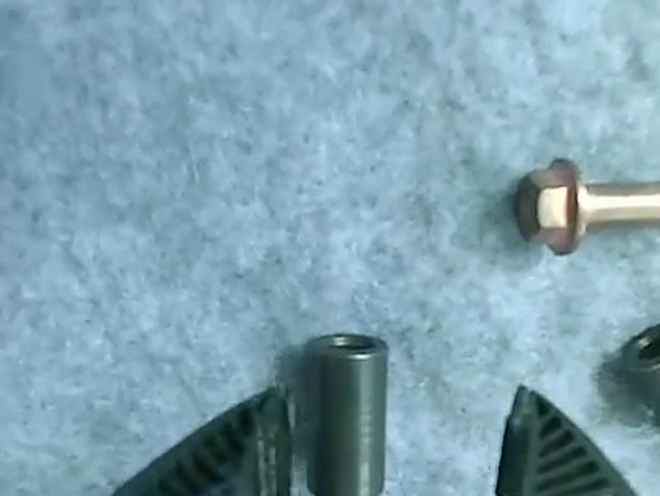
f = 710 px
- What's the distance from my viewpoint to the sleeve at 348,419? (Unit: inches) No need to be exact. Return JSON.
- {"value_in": 6}
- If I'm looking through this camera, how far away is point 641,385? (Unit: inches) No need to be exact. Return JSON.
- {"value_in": 6}
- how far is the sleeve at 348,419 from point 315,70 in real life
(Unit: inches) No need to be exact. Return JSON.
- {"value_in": 3}
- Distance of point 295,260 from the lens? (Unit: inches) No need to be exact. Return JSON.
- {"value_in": 6}
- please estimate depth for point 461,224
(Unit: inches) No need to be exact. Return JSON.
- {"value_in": 6}
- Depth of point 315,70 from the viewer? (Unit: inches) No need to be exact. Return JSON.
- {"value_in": 6}
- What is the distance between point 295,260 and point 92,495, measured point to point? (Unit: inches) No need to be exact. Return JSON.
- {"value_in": 3}
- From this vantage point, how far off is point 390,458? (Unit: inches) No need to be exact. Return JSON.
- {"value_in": 7}
